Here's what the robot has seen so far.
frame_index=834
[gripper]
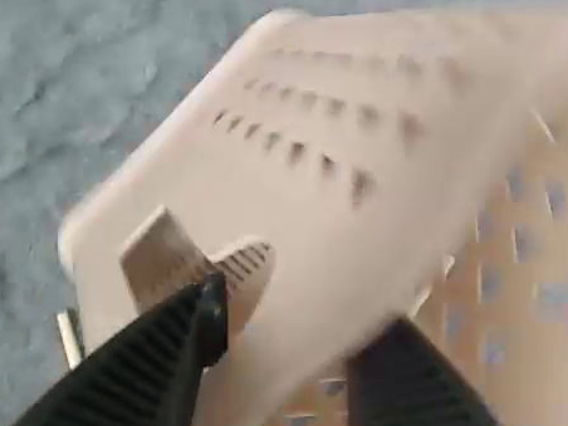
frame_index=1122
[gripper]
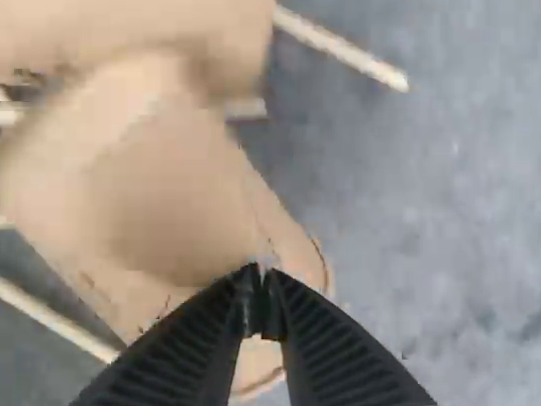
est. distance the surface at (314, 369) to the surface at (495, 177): 18.2 cm
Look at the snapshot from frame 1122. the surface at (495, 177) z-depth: 23.2 cm
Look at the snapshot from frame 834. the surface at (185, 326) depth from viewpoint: 11.4 cm
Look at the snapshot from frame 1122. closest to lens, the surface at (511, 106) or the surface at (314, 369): The surface at (314, 369)
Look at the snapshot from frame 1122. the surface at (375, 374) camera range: 9.0 cm
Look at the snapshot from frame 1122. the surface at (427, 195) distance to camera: 22.3 cm
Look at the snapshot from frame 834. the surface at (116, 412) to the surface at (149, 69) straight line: 18.2 cm
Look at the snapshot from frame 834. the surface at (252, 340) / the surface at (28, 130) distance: 16.0 cm
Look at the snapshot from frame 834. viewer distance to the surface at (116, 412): 8.8 cm
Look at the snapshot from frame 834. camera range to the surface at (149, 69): 24.2 cm
